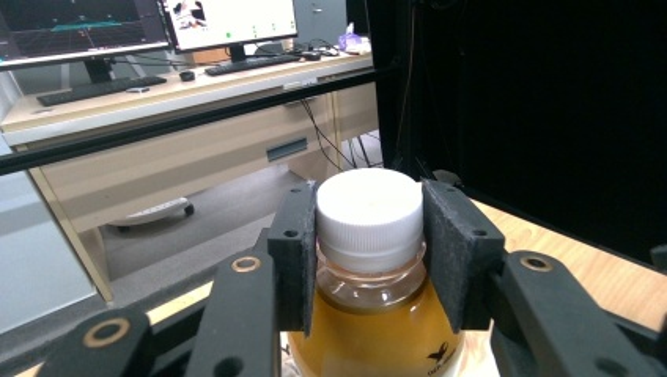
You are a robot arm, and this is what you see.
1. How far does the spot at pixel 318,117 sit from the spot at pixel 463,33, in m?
Straight line: 0.73m.
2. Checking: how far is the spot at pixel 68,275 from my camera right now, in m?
About 1.26m from the camera.
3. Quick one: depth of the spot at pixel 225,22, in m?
It's roughly 1.59m from the lens.
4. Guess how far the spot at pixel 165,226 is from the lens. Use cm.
182cm or so.
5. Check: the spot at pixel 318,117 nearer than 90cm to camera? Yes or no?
no
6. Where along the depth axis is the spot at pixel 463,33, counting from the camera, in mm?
About 1435mm from the camera.
